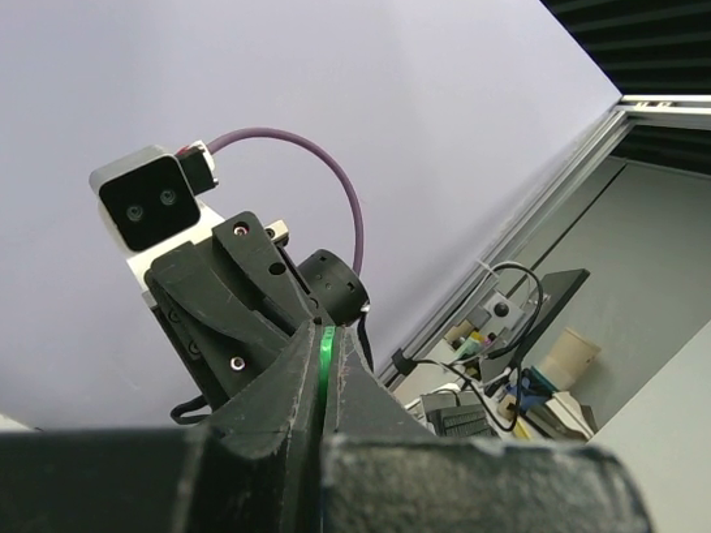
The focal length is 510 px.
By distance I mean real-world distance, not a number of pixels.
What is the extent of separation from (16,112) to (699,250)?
321.2 centimetres

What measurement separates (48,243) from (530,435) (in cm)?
245.8

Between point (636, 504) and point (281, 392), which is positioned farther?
point (281, 392)

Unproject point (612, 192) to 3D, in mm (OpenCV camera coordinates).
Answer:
(1839, -530, 3682)

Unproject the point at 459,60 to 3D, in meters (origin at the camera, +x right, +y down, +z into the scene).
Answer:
(0.146, -0.291, 0.729)

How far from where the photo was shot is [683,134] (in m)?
3.100

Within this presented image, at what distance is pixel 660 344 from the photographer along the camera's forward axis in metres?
2.647

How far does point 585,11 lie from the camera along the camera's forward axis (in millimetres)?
2884

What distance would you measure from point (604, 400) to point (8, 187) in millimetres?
2798

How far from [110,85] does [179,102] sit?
0.086m

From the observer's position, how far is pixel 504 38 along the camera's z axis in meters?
0.733

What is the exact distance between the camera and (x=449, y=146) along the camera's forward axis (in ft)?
2.502

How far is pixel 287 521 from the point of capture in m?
0.061

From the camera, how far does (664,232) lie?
3.102 m

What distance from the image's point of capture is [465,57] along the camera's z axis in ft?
2.394

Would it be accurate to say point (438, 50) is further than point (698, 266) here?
No

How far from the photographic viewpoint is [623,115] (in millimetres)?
765

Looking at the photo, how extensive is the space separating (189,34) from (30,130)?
0.785 ft

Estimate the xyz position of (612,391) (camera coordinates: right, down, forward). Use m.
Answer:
(1.349, 0.656, 2.680)

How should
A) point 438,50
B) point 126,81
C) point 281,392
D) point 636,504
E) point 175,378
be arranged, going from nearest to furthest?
point 636,504 → point 281,392 → point 126,81 → point 438,50 → point 175,378

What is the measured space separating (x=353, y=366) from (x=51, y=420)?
0.827 meters

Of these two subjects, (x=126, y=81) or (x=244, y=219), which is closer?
(x=244, y=219)

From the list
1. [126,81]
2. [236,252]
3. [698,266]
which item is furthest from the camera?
[698,266]
